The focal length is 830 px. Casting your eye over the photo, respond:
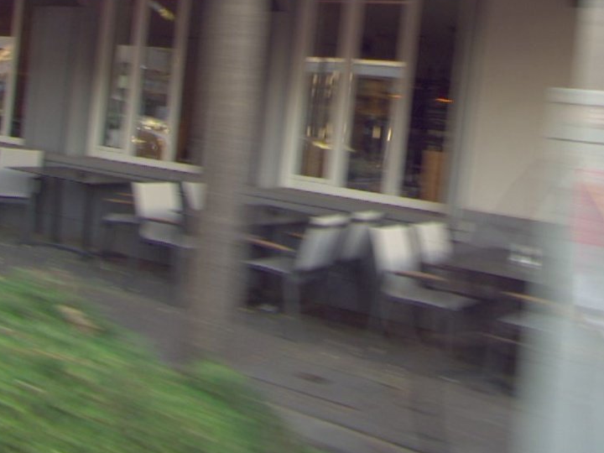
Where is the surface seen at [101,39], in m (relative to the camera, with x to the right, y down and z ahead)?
(-2.14, -1.94, 8.85)

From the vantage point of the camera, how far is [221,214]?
3401mm

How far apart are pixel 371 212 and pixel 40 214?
13.1 ft

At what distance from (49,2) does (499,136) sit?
17.0 ft

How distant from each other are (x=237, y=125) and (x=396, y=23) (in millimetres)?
9211

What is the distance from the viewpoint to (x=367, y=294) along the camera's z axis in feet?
22.5

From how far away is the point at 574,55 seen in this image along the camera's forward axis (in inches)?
235

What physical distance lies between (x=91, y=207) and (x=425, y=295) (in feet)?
12.5

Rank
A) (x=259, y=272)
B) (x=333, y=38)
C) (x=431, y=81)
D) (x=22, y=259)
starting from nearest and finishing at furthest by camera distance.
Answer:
(x=259, y=272)
(x=22, y=259)
(x=333, y=38)
(x=431, y=81)

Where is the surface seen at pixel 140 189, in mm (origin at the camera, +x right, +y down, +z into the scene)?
(-1326, -302, 6896)

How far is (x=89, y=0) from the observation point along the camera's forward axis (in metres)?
8.74

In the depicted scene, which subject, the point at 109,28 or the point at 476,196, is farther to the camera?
the point at 109,28

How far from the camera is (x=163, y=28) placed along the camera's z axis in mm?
14922

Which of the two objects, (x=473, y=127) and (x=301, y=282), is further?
(x=301, y=282)

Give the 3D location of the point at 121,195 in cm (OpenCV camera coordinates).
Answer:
(-183, -31, 854)

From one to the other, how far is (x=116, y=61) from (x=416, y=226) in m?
4.34

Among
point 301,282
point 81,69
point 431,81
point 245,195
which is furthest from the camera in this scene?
point 431,81

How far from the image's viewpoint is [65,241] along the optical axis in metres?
8.86

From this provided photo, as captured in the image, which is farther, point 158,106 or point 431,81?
point 158,106

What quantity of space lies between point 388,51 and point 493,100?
8.20 m

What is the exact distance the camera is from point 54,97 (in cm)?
900

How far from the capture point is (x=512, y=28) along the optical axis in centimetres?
621

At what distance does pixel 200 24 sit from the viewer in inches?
567
